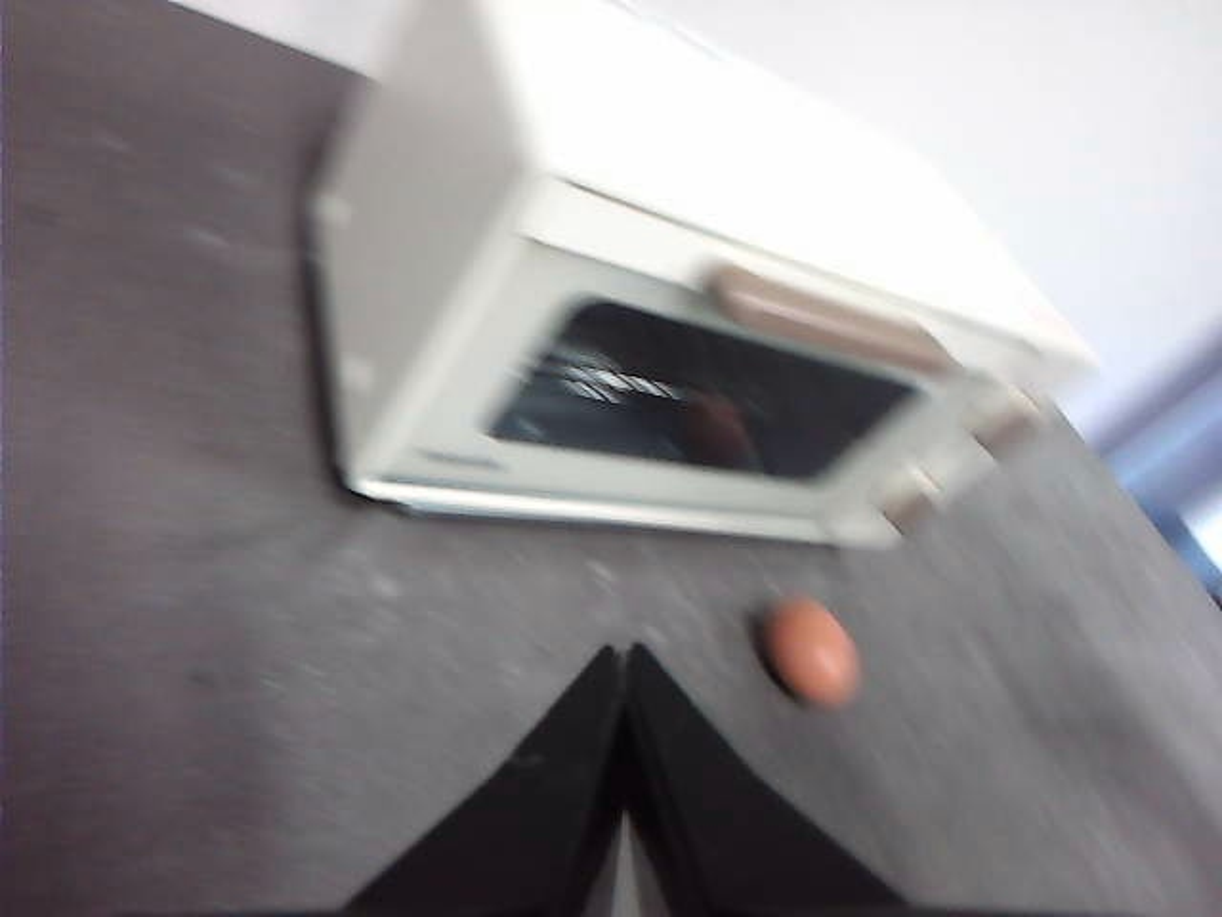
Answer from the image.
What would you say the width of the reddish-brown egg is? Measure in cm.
~6.1 centimeters
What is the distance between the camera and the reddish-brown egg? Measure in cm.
~47.4 centimeters
